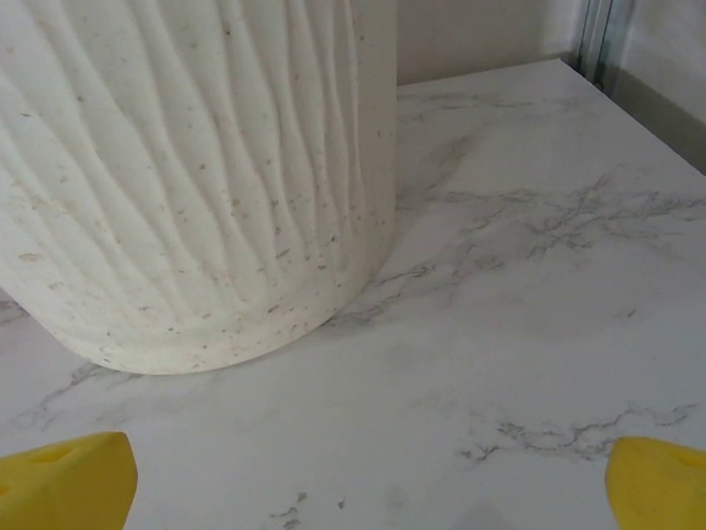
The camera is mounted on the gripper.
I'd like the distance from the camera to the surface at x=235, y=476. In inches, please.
7.6 in

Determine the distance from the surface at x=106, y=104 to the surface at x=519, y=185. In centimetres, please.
25.0 cm

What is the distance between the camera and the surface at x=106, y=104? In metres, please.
0.132 m

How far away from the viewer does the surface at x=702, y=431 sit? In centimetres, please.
18.1 cm

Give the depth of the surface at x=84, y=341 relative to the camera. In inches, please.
8.8 in

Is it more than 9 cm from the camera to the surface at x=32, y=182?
yes

